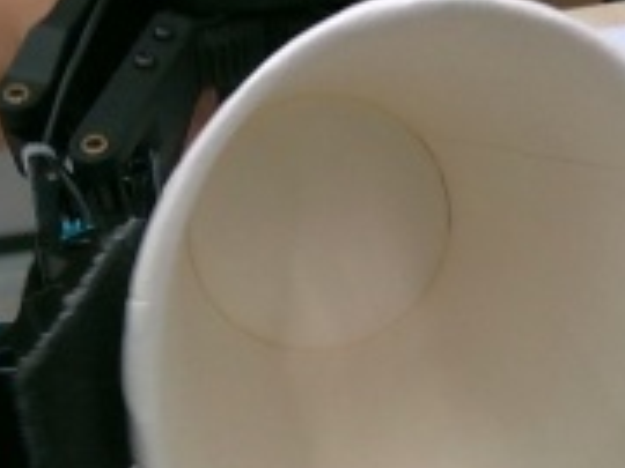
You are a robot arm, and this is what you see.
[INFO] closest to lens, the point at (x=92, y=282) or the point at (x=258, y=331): The point at (x=92, y=282).
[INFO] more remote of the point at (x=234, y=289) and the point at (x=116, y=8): The point at (x=116, y=8).
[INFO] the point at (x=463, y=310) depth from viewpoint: 0.15 m.
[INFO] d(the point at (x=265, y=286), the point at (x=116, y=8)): 0.08 m.
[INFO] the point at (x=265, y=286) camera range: 0.16 m.
